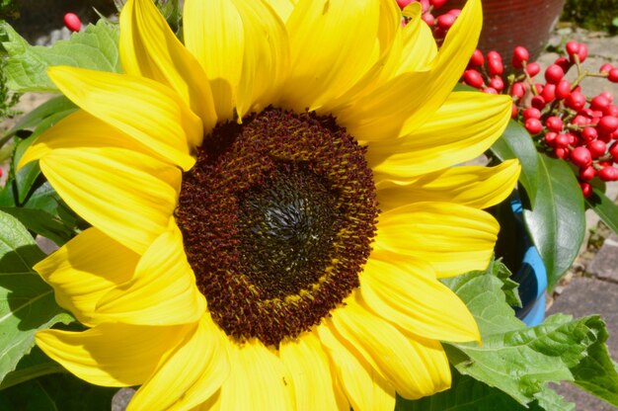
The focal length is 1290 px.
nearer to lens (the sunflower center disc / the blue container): The sunflower center disc
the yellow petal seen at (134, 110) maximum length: 6.7 cm
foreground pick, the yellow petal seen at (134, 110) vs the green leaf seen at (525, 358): The yellow petal
